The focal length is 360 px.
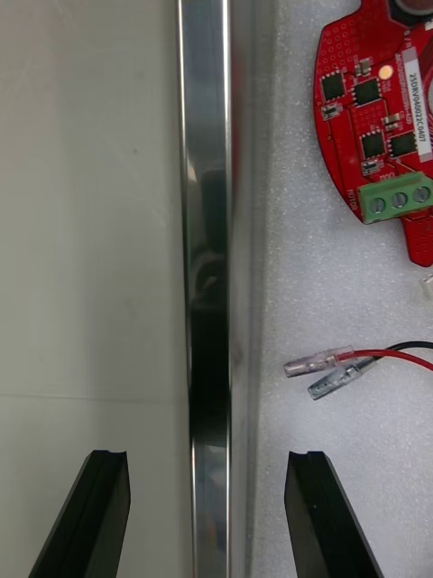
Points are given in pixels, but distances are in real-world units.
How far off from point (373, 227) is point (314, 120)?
0.035 metres

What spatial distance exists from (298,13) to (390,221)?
6.2 centimetres

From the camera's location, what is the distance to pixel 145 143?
0.109m

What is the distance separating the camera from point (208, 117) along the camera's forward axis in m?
0.077

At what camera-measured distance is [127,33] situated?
10.1cm

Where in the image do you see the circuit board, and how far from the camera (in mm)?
(380, 116), 93 mm

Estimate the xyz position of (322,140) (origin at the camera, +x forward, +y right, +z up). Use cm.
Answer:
(9.9, 3.2, 4.2)

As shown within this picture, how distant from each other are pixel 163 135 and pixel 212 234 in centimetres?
4.4

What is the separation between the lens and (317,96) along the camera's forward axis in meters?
0.096

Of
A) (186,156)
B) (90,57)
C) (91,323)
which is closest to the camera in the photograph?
(186,156)

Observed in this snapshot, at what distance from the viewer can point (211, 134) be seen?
78 mm

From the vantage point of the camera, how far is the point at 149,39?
0.101 meters

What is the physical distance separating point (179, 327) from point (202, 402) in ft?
0.115

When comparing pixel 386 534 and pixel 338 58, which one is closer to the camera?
pixel 338 58

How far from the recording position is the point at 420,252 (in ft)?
0.331

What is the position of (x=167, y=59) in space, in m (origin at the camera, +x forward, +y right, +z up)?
(0.102, -0.012, 0.066)

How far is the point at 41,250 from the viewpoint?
123mm
